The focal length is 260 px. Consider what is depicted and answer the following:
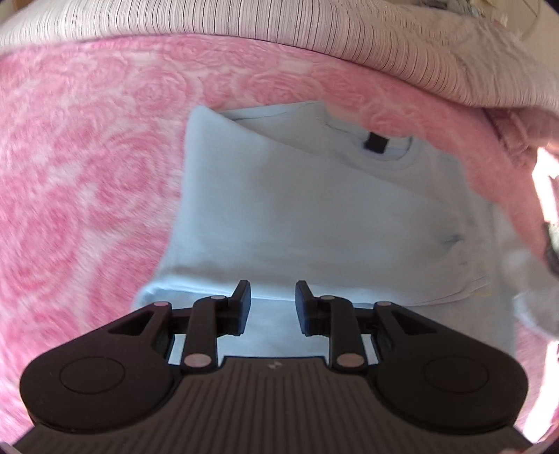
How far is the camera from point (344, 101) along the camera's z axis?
1.224ft

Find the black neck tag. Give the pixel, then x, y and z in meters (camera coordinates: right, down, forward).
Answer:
(376, 142), at (0.137, -0.116, 0.330)

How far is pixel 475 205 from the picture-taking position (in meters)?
0.33

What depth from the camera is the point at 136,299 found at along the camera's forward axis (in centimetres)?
18.9

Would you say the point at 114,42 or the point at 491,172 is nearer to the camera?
the point at 114,42

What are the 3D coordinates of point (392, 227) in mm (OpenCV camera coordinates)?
(128, 0, 271)

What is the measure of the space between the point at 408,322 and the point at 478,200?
38.8 centimetres

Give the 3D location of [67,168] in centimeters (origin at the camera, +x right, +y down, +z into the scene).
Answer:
(-24.0, -6.9, 22.9)

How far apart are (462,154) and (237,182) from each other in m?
0.43

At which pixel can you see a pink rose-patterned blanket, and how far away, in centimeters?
(87,175), 23.2 centimeters

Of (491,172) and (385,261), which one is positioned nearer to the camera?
(385,261)

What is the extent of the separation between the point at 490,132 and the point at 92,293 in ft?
2.85

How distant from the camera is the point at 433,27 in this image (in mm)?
521

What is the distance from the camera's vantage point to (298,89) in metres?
0.36

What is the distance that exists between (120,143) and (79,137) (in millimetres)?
69

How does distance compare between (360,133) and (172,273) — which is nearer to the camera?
(172,273)

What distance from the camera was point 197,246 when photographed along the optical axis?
21.5cm

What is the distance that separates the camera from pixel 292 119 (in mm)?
315

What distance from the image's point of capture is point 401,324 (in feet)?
0.28

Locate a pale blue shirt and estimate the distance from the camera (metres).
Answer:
[314,210], 0.261 metres

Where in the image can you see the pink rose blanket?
[87, 192]
